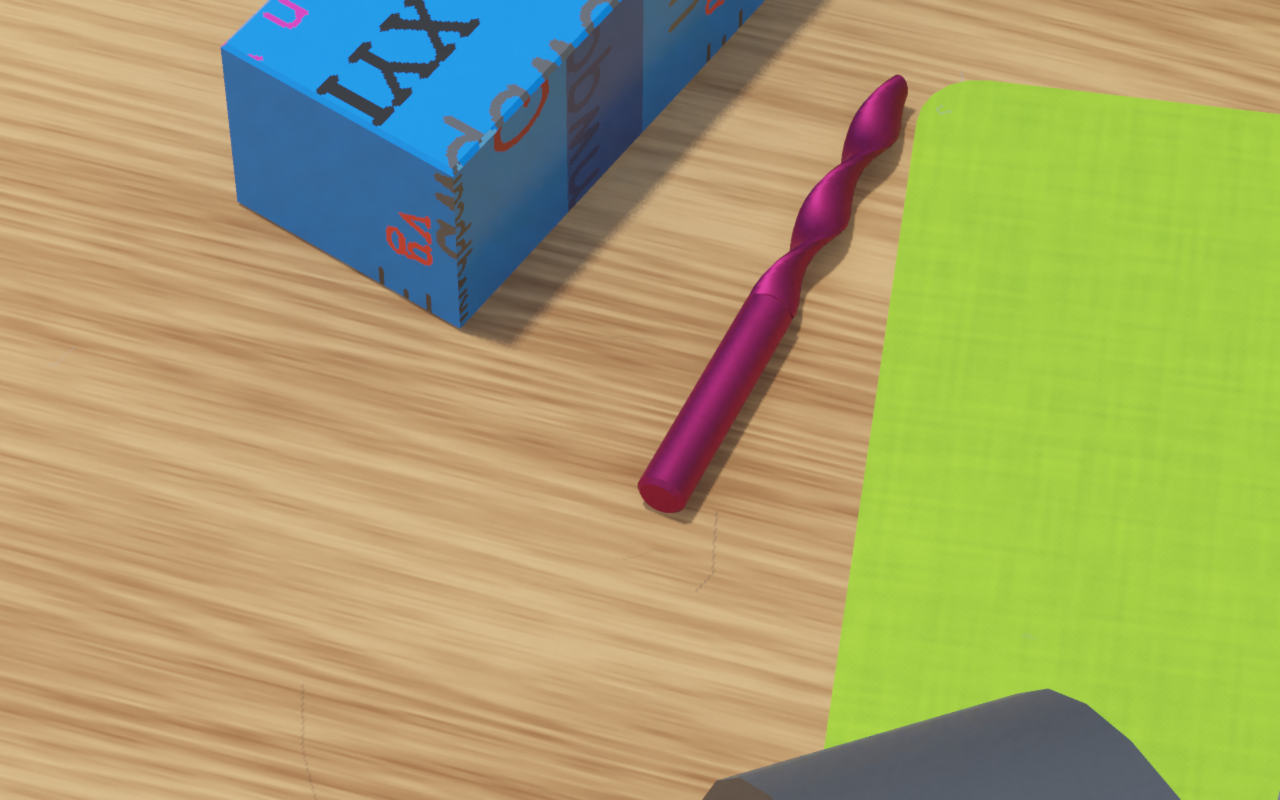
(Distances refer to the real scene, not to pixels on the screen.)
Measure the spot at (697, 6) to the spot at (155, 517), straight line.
roughly 5.1 in
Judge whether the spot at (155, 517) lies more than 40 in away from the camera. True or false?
false
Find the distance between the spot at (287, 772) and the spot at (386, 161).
roughly 4.0 in
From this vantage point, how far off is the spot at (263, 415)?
roughly 28.3 in
